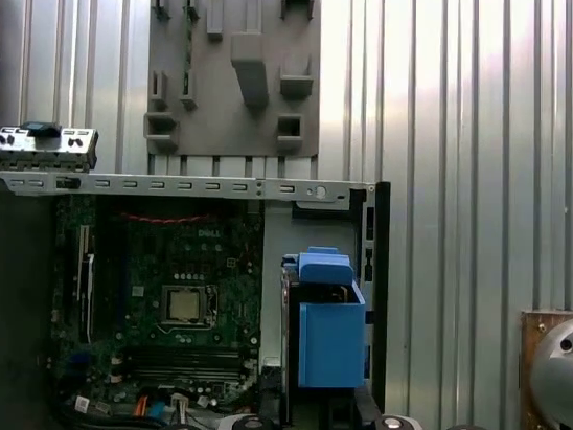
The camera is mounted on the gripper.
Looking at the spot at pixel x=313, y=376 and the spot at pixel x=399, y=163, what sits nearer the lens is the spot at pixel x=313, y=376.
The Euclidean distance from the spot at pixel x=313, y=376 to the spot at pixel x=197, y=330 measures 0.382 metres.
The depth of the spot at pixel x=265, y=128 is 0.504 metres.
